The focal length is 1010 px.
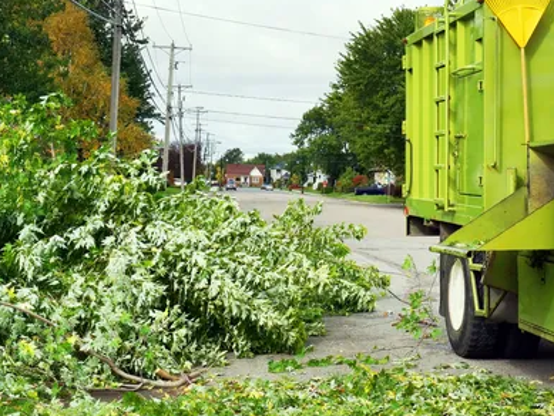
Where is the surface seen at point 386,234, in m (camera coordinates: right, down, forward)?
(3.09, 0.74, 28.37)

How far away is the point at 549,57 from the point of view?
7.98 m

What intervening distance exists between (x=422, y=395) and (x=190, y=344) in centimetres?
257

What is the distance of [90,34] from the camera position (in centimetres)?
5407

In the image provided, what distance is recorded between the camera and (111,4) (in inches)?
1185

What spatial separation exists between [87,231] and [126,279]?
0.91m

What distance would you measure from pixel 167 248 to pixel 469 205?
2.70 metres

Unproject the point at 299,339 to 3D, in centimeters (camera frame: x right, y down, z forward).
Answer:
(21, 122, 935)

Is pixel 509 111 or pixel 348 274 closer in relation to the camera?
pixel 509 111

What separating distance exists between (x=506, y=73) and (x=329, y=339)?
3.52 metres

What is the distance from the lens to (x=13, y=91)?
121 ft

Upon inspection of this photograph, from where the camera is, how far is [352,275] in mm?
12567

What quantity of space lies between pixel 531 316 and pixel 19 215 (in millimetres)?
4743

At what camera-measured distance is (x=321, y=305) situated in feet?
39.3

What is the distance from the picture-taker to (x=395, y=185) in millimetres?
76419

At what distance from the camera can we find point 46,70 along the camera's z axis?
1570 inches

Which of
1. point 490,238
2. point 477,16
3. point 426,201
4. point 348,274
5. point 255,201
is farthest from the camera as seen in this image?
point 255,201

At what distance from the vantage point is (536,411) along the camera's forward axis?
22.2 ft

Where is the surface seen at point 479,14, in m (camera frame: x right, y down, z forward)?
(1.68, -1.61, 8.40)

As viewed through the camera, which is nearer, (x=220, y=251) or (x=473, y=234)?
(x=473, y=234)

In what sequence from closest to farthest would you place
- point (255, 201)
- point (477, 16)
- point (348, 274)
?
point (477, 16) → point (348, 274) → point (255, 201)

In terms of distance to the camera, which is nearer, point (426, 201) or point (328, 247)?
point (426, 201)

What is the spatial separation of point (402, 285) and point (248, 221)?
5.13 meters
